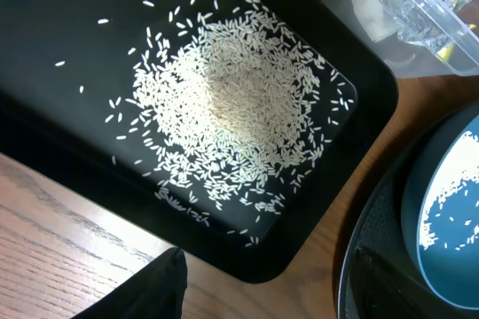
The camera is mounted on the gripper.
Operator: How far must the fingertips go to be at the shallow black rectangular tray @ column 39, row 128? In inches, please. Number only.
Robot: 7.8
